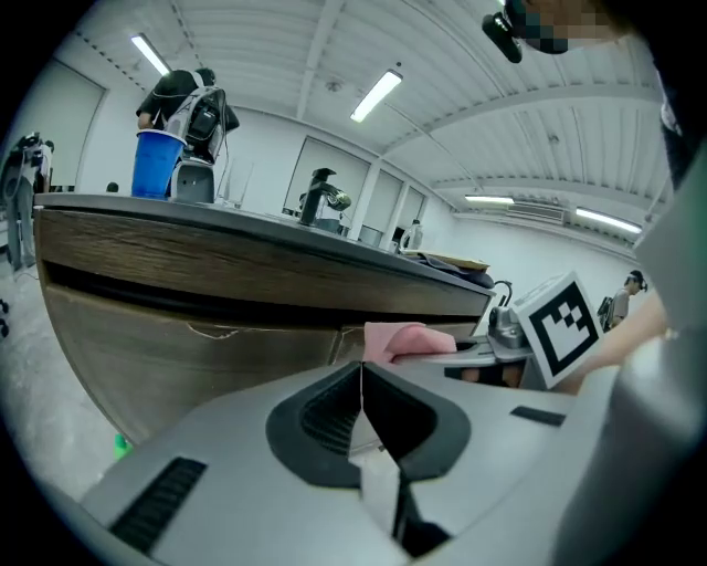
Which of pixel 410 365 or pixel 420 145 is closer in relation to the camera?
pixel 410 365

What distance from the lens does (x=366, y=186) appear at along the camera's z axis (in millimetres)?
3513

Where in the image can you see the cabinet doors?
(199, 355)

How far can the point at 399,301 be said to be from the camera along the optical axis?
0.201m

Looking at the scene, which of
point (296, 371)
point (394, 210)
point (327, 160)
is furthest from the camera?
point (394, 210)

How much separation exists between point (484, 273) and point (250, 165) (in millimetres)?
3822

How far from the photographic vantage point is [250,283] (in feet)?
0.396

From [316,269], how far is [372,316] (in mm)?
101

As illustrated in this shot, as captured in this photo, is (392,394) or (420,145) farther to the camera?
(420,145)

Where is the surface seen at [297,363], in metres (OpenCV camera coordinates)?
(-0.066, 0.092, 0.173)

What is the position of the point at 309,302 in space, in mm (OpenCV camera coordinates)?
(-42, 18, 149)

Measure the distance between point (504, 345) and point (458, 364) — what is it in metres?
0.045

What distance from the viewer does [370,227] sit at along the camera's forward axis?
4.011m

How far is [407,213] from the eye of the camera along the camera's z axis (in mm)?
4153

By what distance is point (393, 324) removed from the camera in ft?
0.556

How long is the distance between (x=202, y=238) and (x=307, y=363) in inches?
6.36

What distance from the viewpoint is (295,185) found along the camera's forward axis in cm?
301.8

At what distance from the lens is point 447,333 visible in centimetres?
30.6
